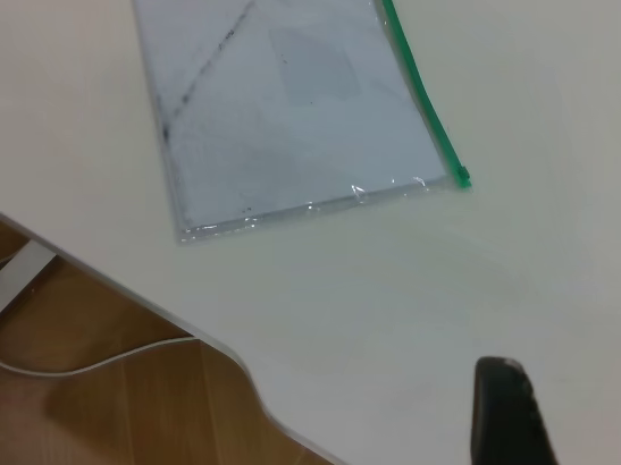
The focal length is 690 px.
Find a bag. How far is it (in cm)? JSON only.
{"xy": [285, 85], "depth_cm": 60.9}
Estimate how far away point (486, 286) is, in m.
0.522
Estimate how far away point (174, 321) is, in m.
0.498
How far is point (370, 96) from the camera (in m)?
0.611
